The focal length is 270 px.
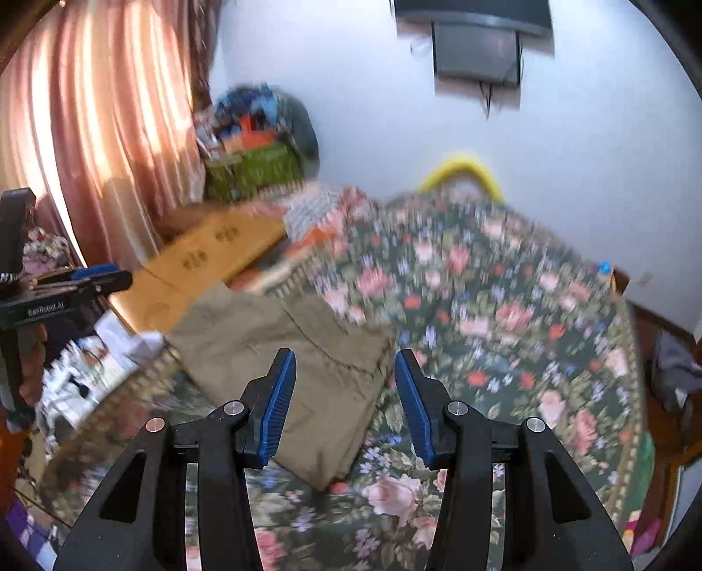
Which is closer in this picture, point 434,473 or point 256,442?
point 256,442

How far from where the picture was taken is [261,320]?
347mm

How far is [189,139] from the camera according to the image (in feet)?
4.216

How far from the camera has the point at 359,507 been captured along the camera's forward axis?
0.193 metres

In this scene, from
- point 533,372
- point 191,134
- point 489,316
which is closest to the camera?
point 533,372

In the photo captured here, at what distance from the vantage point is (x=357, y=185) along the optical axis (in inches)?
59.49

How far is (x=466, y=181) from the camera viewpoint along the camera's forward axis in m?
1.169

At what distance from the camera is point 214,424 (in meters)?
0.065

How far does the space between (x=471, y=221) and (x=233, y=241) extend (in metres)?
0.616

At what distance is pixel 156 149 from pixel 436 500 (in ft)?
6.037

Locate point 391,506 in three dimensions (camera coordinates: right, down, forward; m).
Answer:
(0.046, 0.203, 0.194)

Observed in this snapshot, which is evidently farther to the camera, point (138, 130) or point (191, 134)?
point (191, 134)

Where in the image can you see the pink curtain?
[88, 131]

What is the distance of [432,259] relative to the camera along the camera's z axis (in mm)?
494

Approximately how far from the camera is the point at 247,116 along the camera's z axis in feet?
4.024

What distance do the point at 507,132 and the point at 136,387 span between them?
4.927 feet

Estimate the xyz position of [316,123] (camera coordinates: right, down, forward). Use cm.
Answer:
(-15.6, -99.0, 136.8)

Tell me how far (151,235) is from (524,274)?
1.646 m
